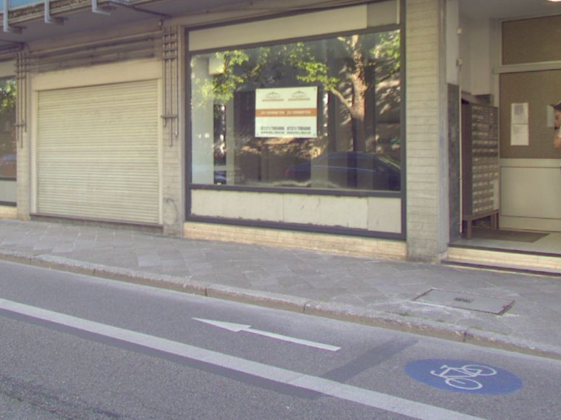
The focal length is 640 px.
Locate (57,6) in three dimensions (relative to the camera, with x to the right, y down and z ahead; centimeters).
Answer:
(-353, -315, 962)

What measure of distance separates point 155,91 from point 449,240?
201 inches

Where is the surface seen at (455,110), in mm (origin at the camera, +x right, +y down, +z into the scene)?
(2113, -1223, 8490)

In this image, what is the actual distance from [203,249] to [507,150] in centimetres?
471

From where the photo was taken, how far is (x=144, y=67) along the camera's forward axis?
34.8ft

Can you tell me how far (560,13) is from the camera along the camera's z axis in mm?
9790

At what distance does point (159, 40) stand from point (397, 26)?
4000 mm

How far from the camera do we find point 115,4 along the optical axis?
9128 millimetres

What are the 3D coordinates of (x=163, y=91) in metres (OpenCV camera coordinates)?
(-1.94, -1.92, 10.46)

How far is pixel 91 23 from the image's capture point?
10347 mm

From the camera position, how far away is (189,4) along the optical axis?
9.40 m

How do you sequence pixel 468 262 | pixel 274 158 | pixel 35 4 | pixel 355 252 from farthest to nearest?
pixel 274 158 > pixel 35 4 > pixel 355 252 > pixel 468 262

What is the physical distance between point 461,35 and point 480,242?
2582 millimetres

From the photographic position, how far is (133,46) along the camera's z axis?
10.5 meters

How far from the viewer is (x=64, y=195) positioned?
11.9 metres

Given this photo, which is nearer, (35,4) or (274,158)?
(35,4)

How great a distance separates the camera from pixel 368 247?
888 cm

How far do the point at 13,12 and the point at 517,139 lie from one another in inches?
325

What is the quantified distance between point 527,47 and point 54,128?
26.8 ft

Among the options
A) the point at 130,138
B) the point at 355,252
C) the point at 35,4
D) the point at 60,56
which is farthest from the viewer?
the point at 60,56

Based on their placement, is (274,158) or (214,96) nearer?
(214,96)

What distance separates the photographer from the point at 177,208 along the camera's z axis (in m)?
10.3

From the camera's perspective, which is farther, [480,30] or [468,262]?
[480,30]
